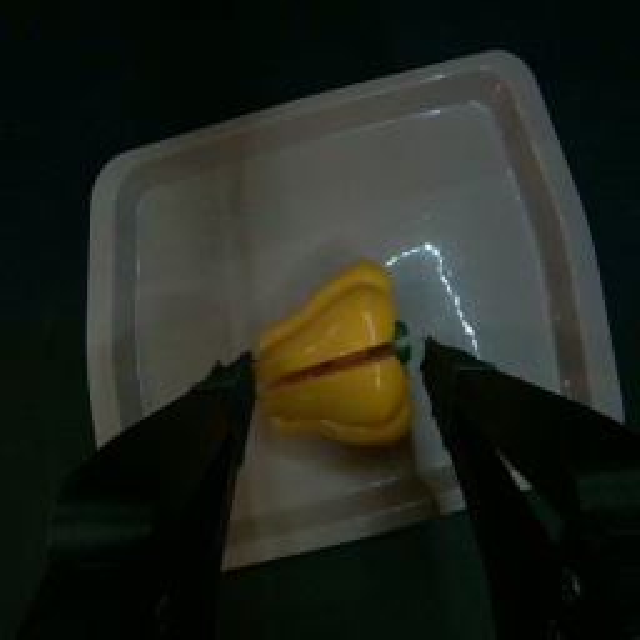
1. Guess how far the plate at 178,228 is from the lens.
7.5 in
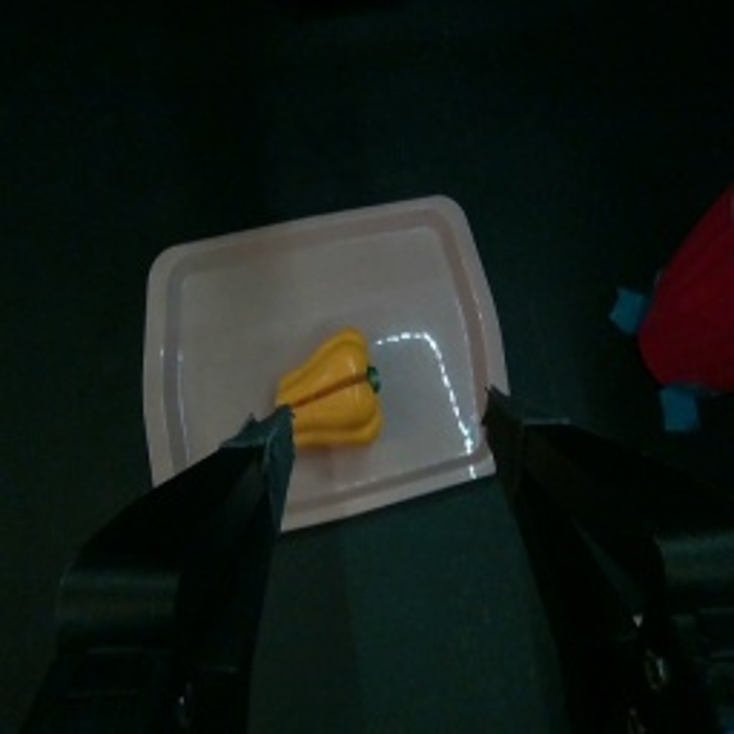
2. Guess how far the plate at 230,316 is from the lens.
11.5 in
